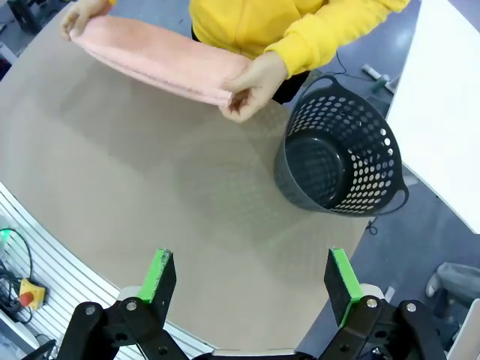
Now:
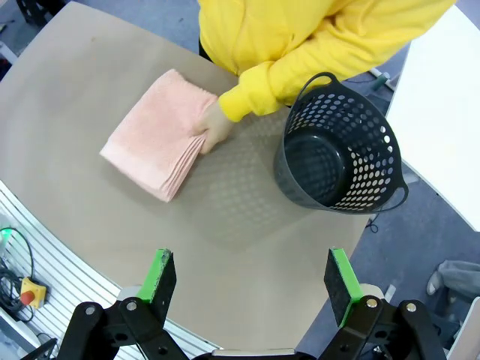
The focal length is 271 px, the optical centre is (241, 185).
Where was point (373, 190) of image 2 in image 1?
[374, 193]
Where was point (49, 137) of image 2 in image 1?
[49, 138]
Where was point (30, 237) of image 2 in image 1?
[29, 238]
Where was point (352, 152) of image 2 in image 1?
[352, 155]
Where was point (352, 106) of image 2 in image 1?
[352, 109]
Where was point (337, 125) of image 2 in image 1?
[337, 127]
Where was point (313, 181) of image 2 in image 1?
[313, 183]
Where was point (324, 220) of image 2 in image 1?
[324, 223]
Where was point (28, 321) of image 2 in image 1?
[26, 322]
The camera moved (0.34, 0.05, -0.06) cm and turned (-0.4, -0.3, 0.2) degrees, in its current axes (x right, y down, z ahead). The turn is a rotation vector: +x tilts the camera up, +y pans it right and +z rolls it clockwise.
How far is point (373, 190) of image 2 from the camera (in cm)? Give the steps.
Same point in image 1: (374, 193)
Lens distortion: too large to triangulate
Depth ≈ 52.8 cm
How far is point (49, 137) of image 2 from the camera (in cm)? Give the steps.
Same point in image 1: (49, 138)
Lens distortion: too large to triangulate
Depth ≈ 59.9 cm
